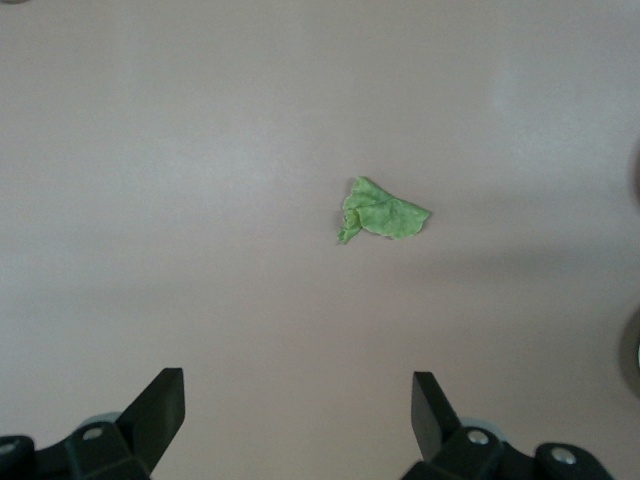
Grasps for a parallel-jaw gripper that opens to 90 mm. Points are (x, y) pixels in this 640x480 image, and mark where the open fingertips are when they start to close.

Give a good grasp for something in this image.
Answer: [[369, 238], [396, 188]]

